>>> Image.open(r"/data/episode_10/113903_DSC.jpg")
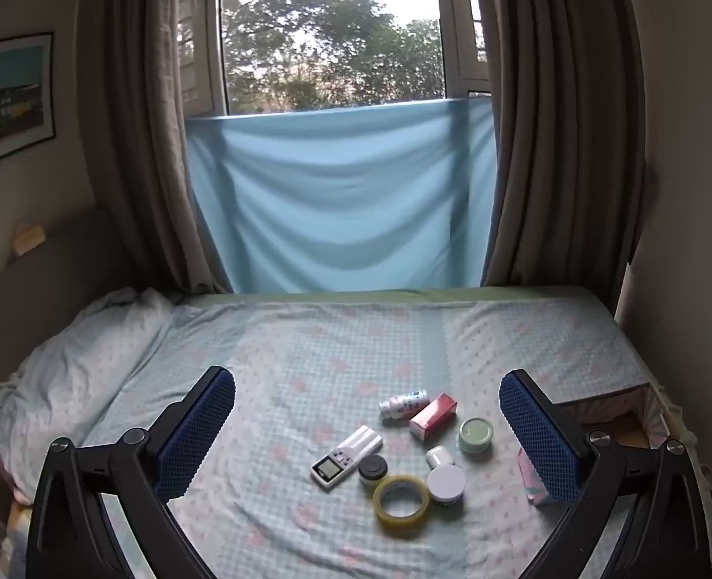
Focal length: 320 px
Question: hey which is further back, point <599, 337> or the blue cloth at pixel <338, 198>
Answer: blue cloth at pixel <338, 198>

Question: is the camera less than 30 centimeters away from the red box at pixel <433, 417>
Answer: no

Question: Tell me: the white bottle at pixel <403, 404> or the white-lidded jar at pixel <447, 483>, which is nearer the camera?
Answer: white-lidded jar

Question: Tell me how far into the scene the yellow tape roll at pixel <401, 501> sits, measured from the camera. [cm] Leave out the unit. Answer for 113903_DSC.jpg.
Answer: 48

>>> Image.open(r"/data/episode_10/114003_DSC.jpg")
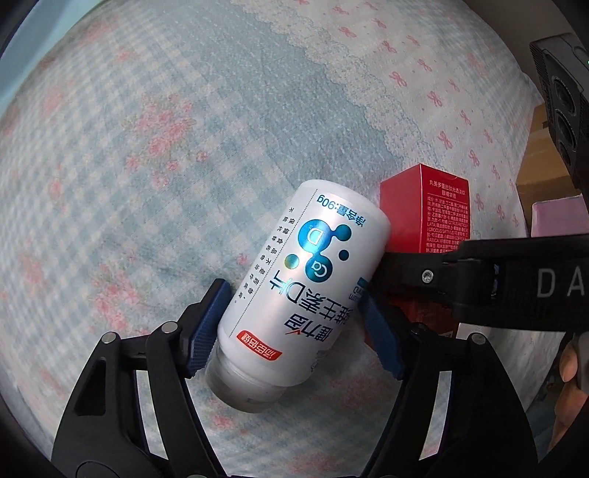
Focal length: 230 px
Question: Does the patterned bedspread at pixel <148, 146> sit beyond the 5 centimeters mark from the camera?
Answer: yes

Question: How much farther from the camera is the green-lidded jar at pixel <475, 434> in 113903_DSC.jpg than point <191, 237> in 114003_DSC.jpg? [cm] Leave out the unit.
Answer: 43

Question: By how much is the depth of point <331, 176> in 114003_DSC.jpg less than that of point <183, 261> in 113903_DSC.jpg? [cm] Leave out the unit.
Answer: 100

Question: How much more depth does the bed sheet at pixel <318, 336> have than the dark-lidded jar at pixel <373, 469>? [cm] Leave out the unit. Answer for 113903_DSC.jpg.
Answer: 41

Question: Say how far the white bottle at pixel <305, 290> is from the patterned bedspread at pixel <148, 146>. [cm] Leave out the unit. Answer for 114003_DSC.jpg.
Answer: 12

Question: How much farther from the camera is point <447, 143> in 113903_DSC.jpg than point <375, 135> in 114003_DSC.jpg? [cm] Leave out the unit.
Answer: 88

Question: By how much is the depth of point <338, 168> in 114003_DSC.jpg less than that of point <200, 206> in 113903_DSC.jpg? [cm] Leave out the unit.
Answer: 109

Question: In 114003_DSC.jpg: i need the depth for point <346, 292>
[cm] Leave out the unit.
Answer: 8

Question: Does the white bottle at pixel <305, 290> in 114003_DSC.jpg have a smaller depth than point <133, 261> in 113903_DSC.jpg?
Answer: yes

